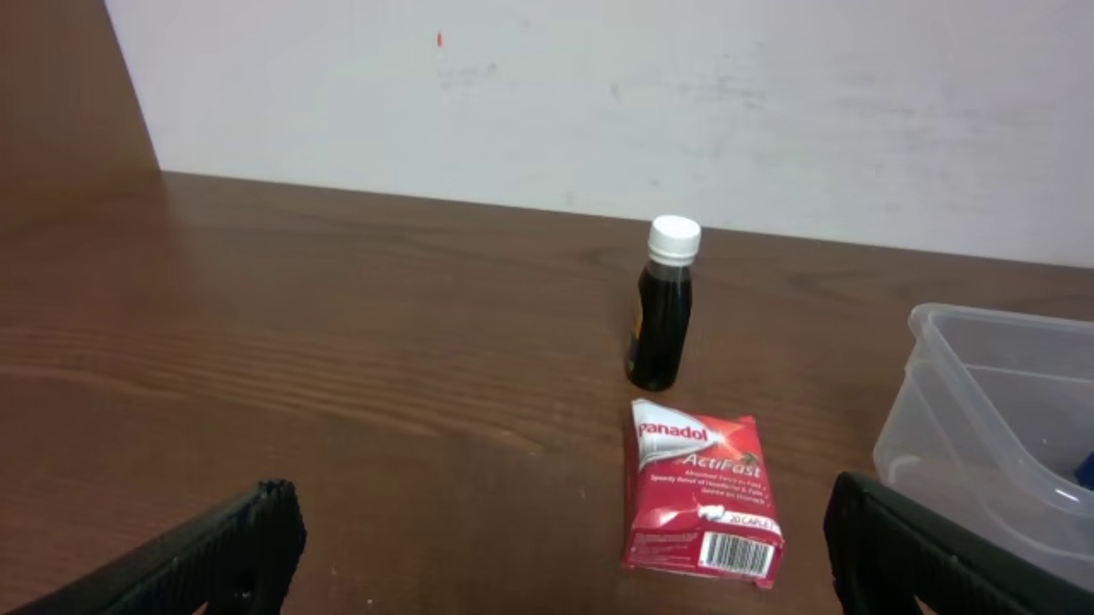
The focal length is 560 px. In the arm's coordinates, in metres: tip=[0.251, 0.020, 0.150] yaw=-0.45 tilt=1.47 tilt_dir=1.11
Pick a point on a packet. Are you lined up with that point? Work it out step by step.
Packet: pixel (705, 530)
Going straight down, the gripper lands: below the image
Offset right in the image ≈ 0.080 m
Offset up in the image ≈ 0.096 m
Image right, in the arm's axes = (cos(yaw), sin(yaw)) = (cos(-0.45), sin(-0.45)) = (0.900, -0.435)
Image up, in the arm's axes = (-sin(yaw), cos(yaw)) = (0.435, 0.900)
Move = offset right * image right + offset up * image up = 0.080 * (0.900, -0.435) + 0.096 * (0.435, 0.900) = (0.114, 0.052) m
Target = tip + move = (0.251, 0.020) + (0.114, 0.052) = (0.365, 0.072) m
Distance to move = sqrt(0.114^2 + 0.052^2) = 0.125 m
Lined up (within 0.02 m)? 0.125 >= 0.02, so no
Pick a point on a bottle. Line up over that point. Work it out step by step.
Bottle: pixel (658, 333)
Going straight down, the gripper lands: below the image
Offset right in the image ≈ 0.076 m
Offset up in the image ≈ 0.222 m
Image right, in the arm's axes = (cos(yaw), sin(yaw)) = (cos(-0.45), sin(-0.45)) = (0.900, -0.435)
Image up, in the arm's axes = (-sin(yaw), cos(yaw)) = (0.435, 0.900)
Move = offset right * image right + offset up * image up = 0.076 * (0.900, -0.435) + 0.222 * (0.435, 0.900) = (0.165, 0.167) m
Target = tip + move = (0.251, 0.020) + (0.165, 0.167) = (0.416, 0.187) m
Distance to move = sqrt(0.165^2 + 0.167^2) = 0.235 m
Lined up to begin with (within 0.02 m)? 0.235 >= 0.02, so no
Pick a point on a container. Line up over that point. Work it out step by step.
Container: pixel (985, 443)
Going straight down, the gripper lands: below the image
Offset right in the image ≈ 0.181 m
Offset up in the image ≈ 0.096 m
Image right, in the arm's axes = (cos(yaw), sin(yaw)) = (cos(-0.45), sin(-0.45)) = (0.900, -0.435)
Image up, in the arm's axes = (-sin(yaw), cos(yaw)) = (0.435, 0.900)
Move = offset right * image right + offset up * image up = 0.181 * (0.900, -0.435) + 0.096 * (0.435, 0.900) = (0.205, 0.008) m
Target = tip + move = (0.251, 0.020) + (0.205, 0.008) = (0.456, 0.028) m
Distance to move = sqrt(0.205^2 + 0.008^2) = 0.205 m
Lined up to begin with (within 0.02 m)? 0.205 >= 0.02, so no
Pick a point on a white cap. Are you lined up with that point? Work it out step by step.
White cap: pixel (674, 233)
Going straight down, the gripper lands: below the image
Offset right in the image ≈ 0.074 m
Offset up in the image ≈ 0.230 m
Image right, in the arm's axes = (cos(yaw), sin(yaw)) = (cos(-0.45), sin(-0.45)) = (0.900, -0.435)
Image up, in the arm's axes = (-sin(yaw), cos(yaw)) = (0.435, 0.900)
Move = offset right * image right + offset up * image up = 0.074 * (0.900, -0.435) + 0.230 * (0.435, 0.900) = (0.167, 0.175) m
Target = tip + move = (0.251, 0.020) + (0.167, 0.175) = (0.418, 0.195) m
Distance to move = sqrt(0.167^2 + 0.175^2) = 0.242 m
Lined up (within 0.02 m)? 0.242 >= 0.02, so no
